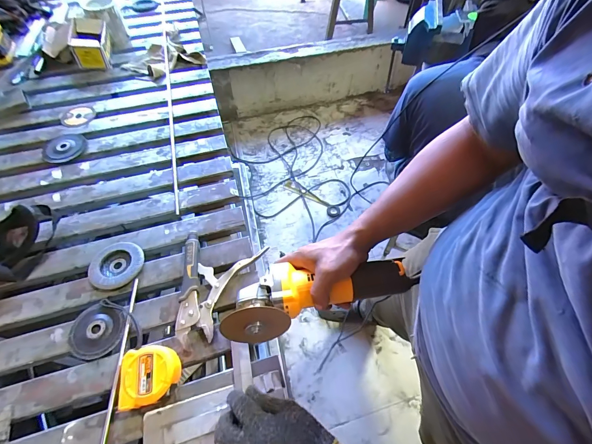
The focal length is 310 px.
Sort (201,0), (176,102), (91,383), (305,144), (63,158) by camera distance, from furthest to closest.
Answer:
(201,0), (305,144), (176,102), (63,158), (91,383)

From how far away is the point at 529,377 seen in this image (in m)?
0.266

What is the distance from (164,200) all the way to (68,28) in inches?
25.23

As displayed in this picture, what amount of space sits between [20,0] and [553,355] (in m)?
1.568

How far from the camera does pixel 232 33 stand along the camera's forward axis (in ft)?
6.954

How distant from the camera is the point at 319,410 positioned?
1.211 metres

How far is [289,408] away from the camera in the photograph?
43.5cm

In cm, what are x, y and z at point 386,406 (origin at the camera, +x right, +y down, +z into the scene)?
(35.3, 71.1, 122.0)

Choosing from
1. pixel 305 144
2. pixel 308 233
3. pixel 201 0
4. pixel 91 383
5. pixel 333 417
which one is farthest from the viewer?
pixel 201 0

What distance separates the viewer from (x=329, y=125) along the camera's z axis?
1996 millimetres

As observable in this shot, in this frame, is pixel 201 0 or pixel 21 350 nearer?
pixel 21 350

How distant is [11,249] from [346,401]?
116.3 cm

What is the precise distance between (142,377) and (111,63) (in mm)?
888

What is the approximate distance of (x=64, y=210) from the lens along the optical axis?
2.185 feet

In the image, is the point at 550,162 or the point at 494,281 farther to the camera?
the point at 494,281

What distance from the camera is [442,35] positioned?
4.003 ft

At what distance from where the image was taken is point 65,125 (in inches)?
31.20

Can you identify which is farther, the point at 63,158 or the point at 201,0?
the point at 201,0

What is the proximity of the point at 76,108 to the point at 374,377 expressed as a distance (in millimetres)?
1364

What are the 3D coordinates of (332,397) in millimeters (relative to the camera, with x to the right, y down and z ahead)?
(146, 683, 1242)

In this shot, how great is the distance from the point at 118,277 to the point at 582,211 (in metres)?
0.635

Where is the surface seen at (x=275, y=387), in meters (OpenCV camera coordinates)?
(-0.030, 0.252, 0.489)

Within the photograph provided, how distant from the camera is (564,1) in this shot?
0.726 ft
